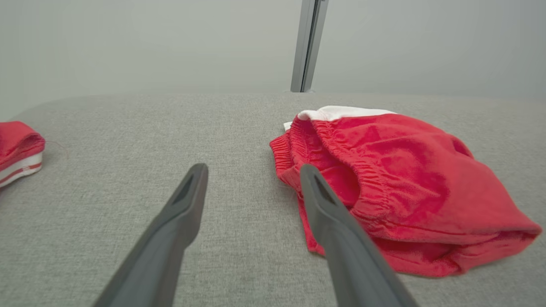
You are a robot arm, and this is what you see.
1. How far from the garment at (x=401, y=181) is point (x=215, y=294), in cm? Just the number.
13.4
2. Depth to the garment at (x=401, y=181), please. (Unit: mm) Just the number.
154
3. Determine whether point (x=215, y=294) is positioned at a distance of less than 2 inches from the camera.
no
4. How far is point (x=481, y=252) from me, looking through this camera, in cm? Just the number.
15.3
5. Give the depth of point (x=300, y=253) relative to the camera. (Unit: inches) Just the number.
6.6
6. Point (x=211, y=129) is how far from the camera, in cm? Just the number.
28.3
